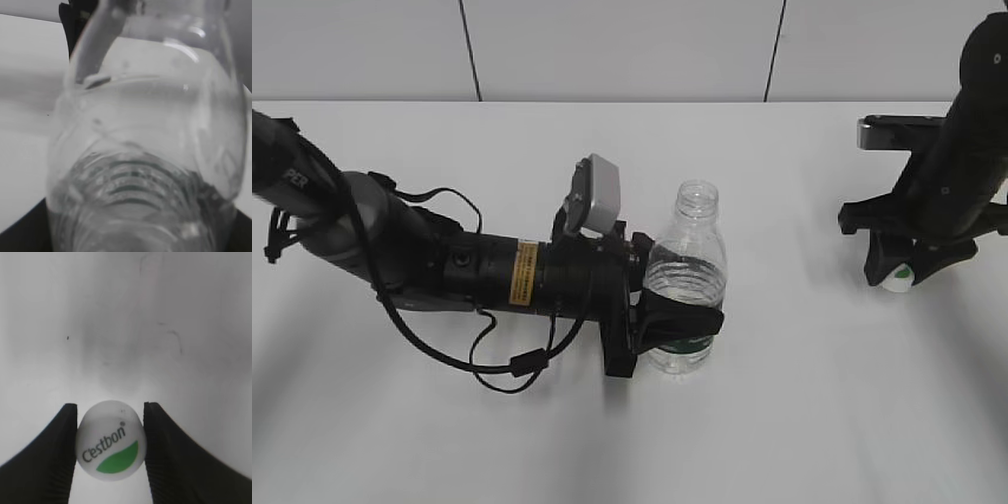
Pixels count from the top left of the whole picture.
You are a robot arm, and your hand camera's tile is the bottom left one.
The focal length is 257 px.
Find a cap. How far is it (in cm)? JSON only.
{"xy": [110, 448], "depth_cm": 10.4}
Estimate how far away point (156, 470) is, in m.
0.096
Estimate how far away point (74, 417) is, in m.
0.105
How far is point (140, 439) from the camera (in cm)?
10.6
